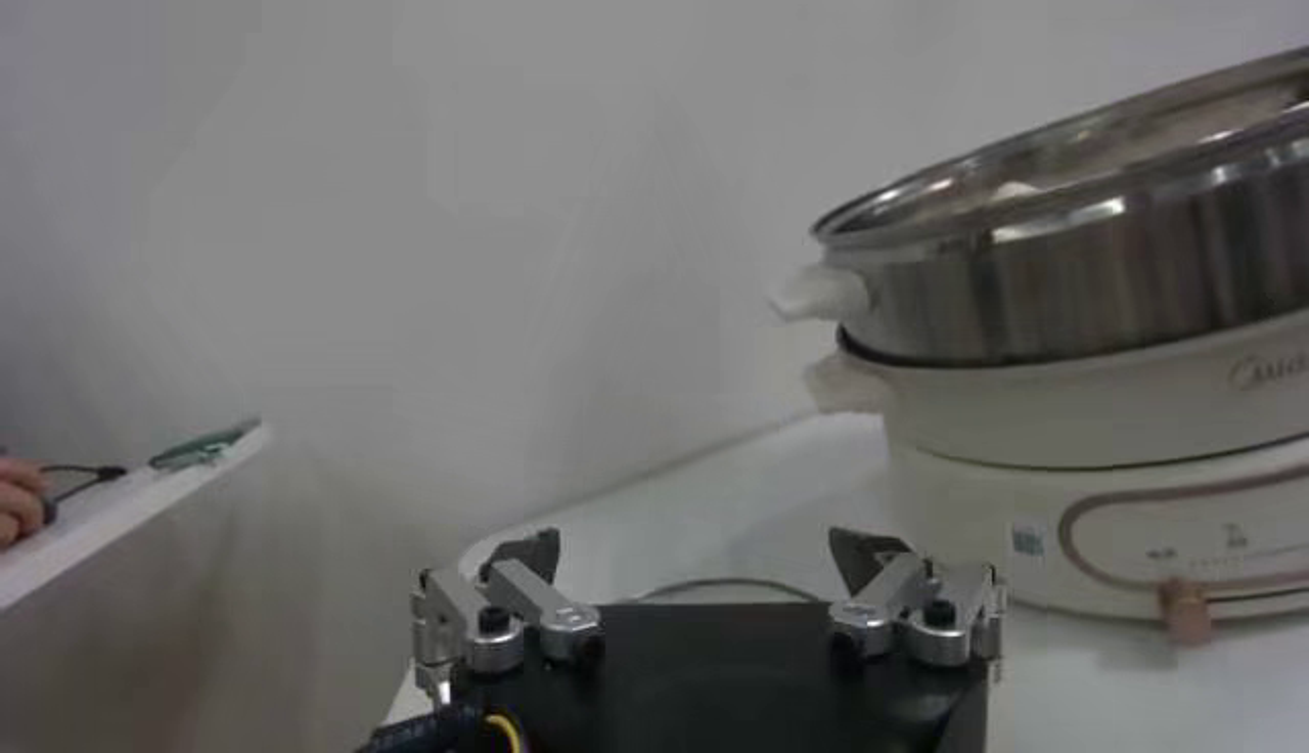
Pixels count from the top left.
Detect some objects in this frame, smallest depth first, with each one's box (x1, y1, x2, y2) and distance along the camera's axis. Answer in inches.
- stainless steel steamer pot: [781, 47, 1309, 368]; 9.7 in
- white electric cooker: [773, 49, 1309, 620]; 10.9 in
- green object: [149, 417, 262, 471]; 20.1 in

